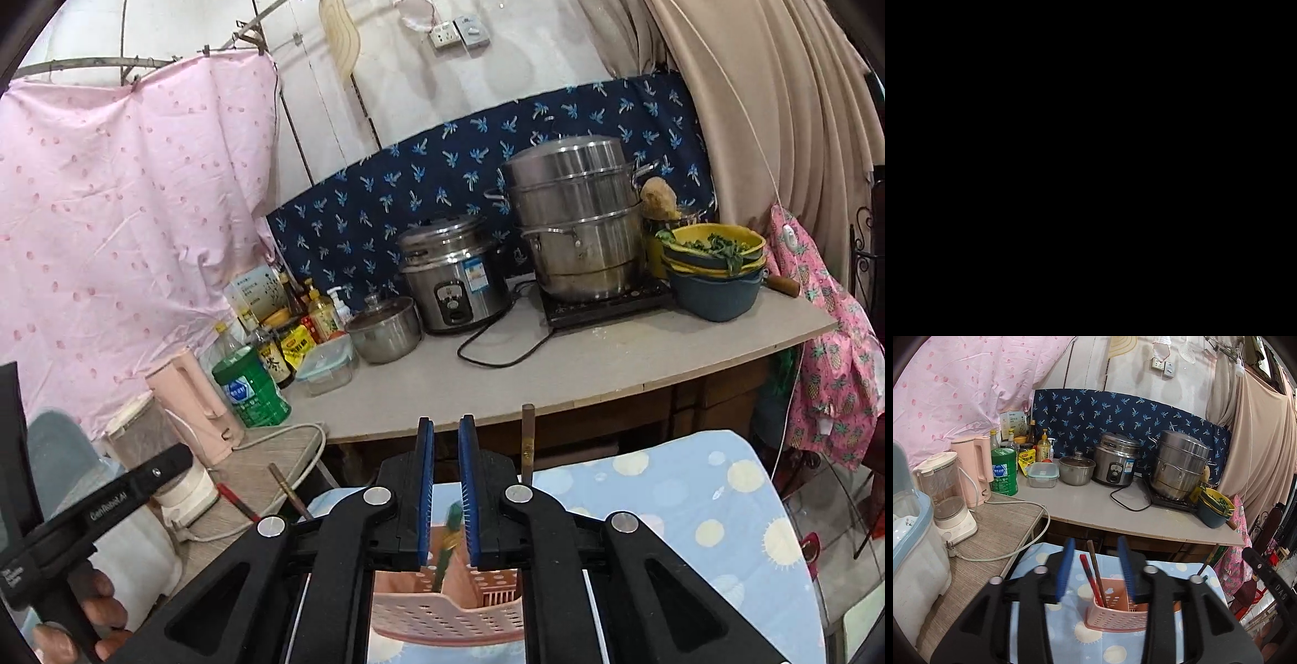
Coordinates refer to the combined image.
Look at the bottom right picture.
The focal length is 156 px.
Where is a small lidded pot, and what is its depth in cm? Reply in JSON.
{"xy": [1075, 469], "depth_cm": 71.8}
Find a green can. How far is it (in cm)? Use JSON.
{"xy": [1003, 472], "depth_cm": 51.3}
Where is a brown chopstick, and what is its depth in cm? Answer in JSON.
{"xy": [1095, 568], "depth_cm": 21.6}
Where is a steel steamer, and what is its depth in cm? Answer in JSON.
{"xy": [1178, 464], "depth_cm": 62.5}
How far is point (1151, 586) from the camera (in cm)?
6.5
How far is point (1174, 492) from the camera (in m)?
0.692
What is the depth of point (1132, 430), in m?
0.901
